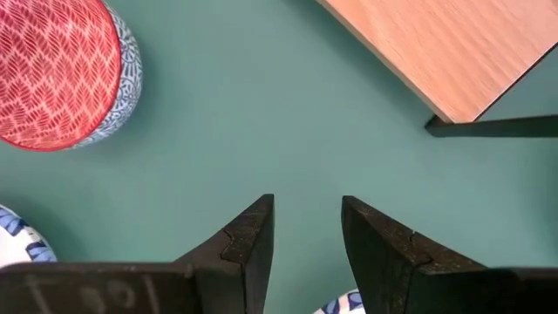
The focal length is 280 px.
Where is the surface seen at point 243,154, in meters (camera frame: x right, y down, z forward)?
(-0.033, -0.004, 0.238)

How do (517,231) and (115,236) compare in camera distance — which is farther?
(115,236)

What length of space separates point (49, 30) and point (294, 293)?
0.295 metres

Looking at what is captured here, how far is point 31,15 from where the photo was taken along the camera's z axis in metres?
0.214

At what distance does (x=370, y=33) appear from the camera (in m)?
0.179

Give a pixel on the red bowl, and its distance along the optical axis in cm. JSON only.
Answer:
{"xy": [60, 71], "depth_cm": 23.7}

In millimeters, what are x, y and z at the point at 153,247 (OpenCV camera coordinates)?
(-116, 79, 253)

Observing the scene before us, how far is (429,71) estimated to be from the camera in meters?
0.174

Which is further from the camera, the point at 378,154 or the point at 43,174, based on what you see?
the point at 43,174

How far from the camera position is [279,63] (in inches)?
9.05

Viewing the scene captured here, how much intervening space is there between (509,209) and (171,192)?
275mm

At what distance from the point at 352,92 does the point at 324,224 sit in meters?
0.110

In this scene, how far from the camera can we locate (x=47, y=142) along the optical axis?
20.3cm

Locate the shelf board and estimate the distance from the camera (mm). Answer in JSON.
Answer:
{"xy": [453, 44], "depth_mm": 170}

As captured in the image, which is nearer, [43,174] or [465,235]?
[465,235]

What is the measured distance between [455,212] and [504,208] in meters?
0.036

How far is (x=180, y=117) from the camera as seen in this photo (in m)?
0.242

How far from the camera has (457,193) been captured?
0.724 ft

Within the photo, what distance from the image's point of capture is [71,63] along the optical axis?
0.777 feet
